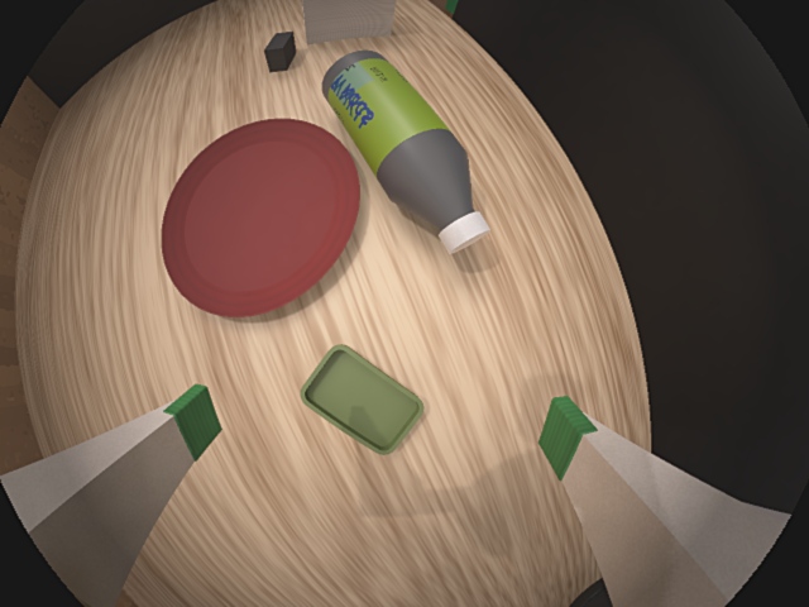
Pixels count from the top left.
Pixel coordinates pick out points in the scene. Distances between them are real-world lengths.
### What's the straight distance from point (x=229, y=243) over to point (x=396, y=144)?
13.2 cm

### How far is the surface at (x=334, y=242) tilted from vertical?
61°

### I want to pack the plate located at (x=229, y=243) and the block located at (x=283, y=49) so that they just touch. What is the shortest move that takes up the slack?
9.1 cm

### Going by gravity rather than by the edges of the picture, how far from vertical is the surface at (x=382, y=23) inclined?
0°

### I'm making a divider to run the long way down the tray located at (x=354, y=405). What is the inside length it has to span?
6.5 cm

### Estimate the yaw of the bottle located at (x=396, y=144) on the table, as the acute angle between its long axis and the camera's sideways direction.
61°

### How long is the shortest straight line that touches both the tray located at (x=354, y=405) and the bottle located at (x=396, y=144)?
8.3 cm

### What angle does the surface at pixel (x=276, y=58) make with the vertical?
0°

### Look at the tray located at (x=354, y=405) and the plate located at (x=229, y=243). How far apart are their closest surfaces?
3.7 cm

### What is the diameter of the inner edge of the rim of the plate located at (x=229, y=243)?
15.9 cm

